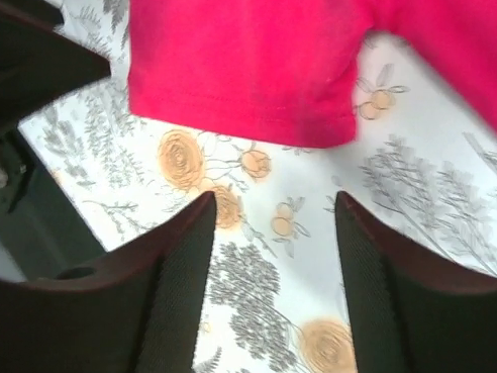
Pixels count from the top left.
To set a sponge in the opposite half of the image from the part of the floral cloth located at [426, 167], should the robot put it in the left or right half?
left
The floral cloth located at [426, 167] never gets reached by a sideways scan starting at the image centre if the scan goes which way, left or right?
left
